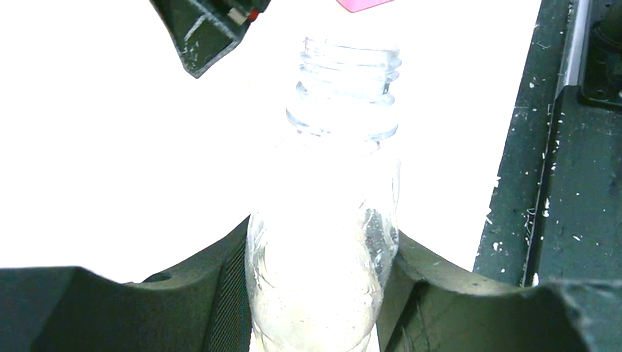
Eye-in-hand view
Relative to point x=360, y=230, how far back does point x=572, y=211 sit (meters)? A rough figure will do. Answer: ~0.16 metres.
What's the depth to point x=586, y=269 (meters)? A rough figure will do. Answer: ~0.23 metres.
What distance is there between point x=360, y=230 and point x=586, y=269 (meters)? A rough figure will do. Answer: ~0.24 metres.
